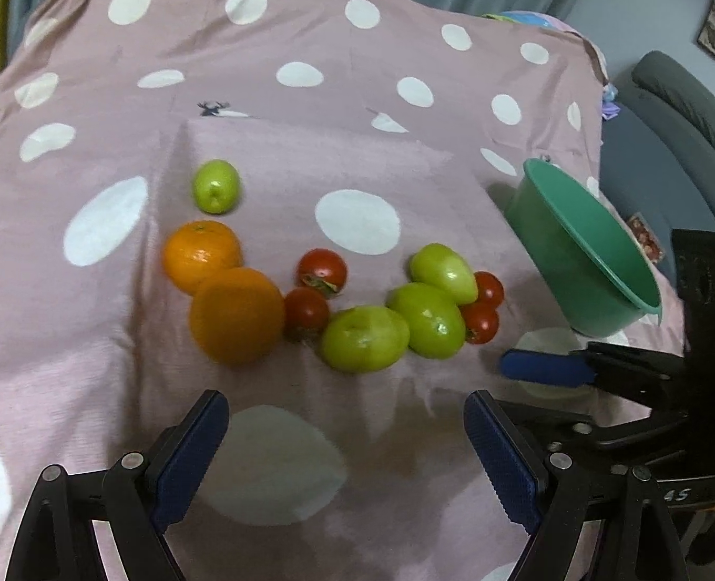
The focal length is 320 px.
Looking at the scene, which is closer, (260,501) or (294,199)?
(260,501)

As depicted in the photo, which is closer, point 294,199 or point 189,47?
point 294,199

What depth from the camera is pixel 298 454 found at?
5.01 inches

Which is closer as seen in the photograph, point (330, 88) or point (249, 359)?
point (249, 359)

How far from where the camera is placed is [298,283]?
7.15 inches

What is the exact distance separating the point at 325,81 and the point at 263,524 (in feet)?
1.64

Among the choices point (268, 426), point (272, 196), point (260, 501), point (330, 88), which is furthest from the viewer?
point (330, 88)

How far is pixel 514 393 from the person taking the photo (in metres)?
0.19

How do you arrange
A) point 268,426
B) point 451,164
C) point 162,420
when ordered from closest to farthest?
1. point 162,420
2. point 268,426
3. point 451,164

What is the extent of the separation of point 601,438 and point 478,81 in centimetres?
64.0

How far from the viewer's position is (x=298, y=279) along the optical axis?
18.0 cm

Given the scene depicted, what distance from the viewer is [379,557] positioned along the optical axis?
0.10 m

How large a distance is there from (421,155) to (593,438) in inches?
11.42

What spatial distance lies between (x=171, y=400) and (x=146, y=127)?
10.61 inches

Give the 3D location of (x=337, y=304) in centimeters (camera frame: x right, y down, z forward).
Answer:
(-1.2, 0.8, 19.5)

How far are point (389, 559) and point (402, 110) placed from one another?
512 mm

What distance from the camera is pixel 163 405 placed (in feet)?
0.40

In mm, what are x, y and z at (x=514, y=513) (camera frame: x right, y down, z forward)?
(42, 58, 62)

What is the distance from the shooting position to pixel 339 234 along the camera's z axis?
23.3 centimetres

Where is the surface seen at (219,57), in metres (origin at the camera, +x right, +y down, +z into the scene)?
(-0.201, -0.351, 0.360)

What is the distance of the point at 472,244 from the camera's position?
0.829 feet

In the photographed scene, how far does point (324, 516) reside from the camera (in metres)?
0.10

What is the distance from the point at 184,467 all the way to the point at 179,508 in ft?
0.04
